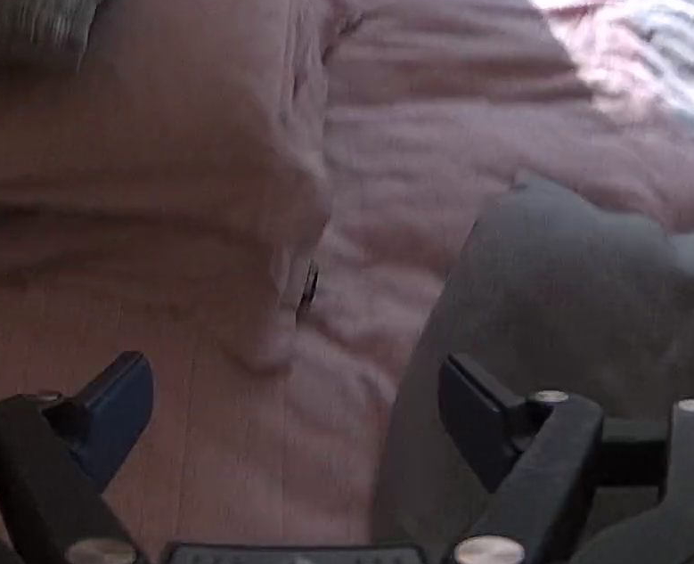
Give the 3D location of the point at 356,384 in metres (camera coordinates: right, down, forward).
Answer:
(0.008, 0.078, 0.507)

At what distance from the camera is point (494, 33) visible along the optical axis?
0.75 meters

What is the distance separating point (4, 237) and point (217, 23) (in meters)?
0.25

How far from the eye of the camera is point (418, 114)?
2.262 ft

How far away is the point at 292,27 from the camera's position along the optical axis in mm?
531

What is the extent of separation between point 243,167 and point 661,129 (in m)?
0.49

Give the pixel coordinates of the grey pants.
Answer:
[637, 315]

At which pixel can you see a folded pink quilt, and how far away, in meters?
[31, 137], 0.465 meters

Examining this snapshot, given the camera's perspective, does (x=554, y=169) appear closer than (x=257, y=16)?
No

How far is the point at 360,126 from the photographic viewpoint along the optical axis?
68.5 centimetres

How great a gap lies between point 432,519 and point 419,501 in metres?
0.02

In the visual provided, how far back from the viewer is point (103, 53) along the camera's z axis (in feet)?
1.55

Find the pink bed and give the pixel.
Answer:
[494,66]

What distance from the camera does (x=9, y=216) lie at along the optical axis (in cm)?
49.5

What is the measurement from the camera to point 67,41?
1.345 feet

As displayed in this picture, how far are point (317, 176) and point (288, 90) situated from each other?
0.245ft

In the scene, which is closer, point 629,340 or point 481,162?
point 629,340

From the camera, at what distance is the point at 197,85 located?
1.504ft

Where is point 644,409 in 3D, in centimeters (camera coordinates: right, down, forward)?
(22.7, 10.1, 46.8)
